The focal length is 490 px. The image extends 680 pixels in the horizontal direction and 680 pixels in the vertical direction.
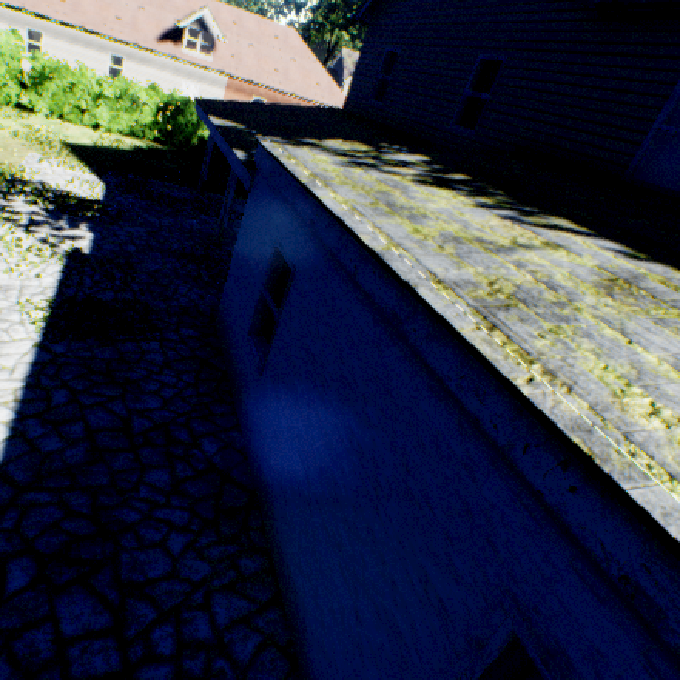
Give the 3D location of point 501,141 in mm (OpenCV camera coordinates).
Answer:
(3198, -4038, 10272)

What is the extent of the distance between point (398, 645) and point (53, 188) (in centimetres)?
1377

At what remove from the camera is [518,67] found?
10.1 metres

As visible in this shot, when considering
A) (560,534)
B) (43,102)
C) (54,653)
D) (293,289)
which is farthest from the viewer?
(43,102)

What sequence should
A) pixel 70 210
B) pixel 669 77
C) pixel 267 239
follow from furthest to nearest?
pixel 70 210
pixel 669 77
pixel 267 239

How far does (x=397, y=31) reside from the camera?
1465 centimetres

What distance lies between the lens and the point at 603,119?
8313mm

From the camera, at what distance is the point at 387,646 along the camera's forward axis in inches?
132

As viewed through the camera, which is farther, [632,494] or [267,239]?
[267,239]

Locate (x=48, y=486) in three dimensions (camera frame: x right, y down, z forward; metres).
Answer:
(-3.08, 1.54, 4.93)

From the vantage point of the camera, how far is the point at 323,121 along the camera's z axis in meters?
14.1

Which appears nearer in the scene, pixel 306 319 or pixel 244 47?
pixel 306 319

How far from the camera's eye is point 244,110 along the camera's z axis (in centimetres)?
1426

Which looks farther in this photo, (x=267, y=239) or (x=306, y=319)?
(x=267, y=239)

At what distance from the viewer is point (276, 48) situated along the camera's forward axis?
3651cm

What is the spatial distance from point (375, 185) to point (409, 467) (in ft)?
11.4

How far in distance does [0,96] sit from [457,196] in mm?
21496

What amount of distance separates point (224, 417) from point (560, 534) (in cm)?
529

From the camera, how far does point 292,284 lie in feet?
18.8

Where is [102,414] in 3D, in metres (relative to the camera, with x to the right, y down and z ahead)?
(-3.09, 0.95, 6.10)

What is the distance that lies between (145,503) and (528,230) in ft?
15.7

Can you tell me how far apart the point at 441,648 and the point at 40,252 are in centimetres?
970

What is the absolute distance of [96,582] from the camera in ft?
14.2
